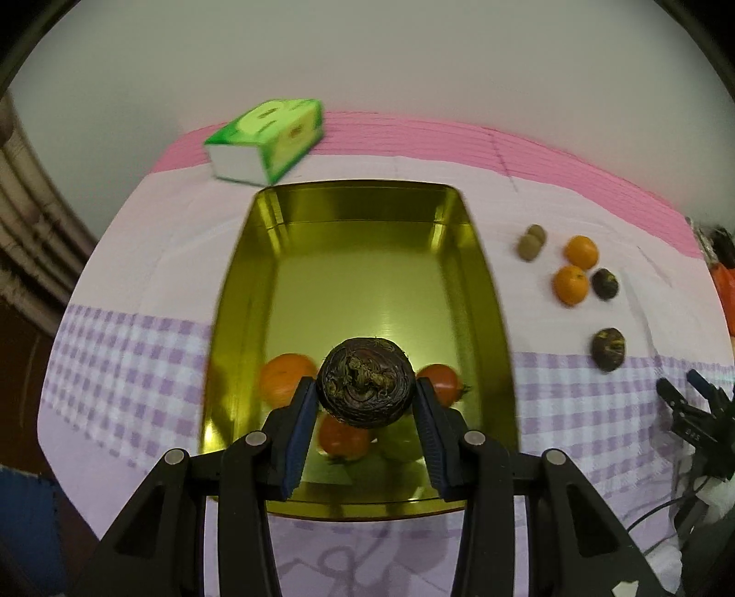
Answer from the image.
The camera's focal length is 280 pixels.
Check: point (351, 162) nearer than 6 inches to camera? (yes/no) No
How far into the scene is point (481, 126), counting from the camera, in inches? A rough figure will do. About 14 inches
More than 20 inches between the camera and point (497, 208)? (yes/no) No
